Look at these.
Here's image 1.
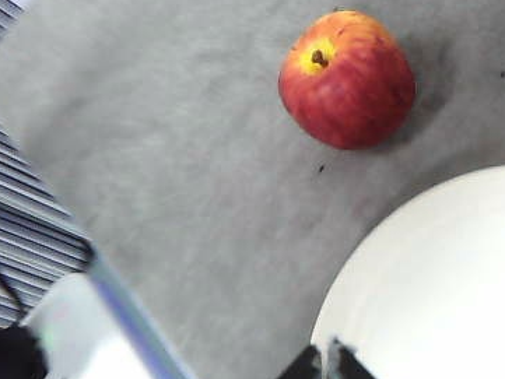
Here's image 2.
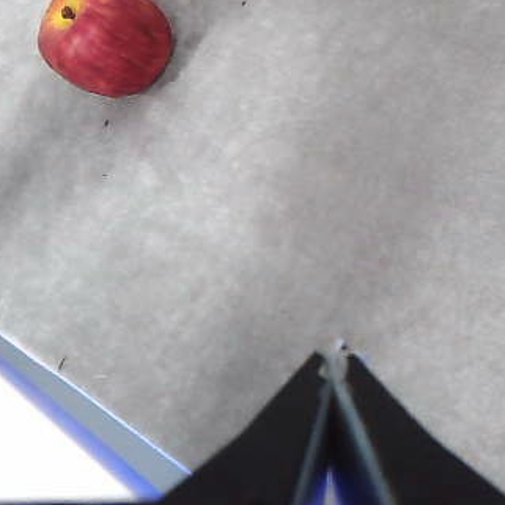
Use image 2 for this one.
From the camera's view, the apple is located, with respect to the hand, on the left.
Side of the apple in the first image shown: right.
